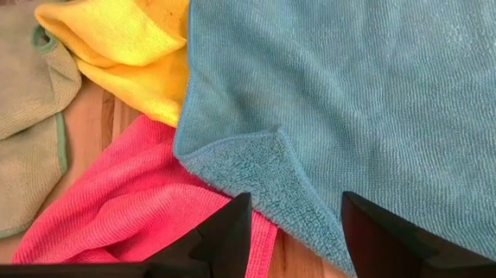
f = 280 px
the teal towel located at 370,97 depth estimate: 7.9 inches.
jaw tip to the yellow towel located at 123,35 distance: 8.4 inches.
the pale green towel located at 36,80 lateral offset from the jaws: 9.4 inches to the left.
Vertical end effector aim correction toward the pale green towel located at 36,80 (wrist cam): Up.
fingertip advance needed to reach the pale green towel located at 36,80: 7.0 inches.
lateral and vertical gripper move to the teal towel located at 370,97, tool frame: 2.3 inches to the right, 1.0 inches up.
